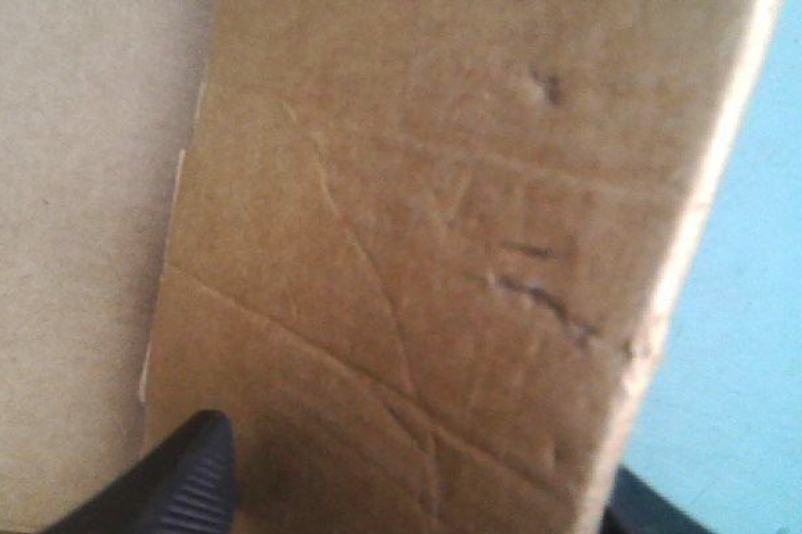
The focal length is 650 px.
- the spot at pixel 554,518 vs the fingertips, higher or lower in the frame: lower
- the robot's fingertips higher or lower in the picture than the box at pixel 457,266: lower
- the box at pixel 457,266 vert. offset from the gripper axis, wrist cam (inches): up: 1.7
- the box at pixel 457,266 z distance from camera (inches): 3.7
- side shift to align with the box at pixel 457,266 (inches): right: 0.4
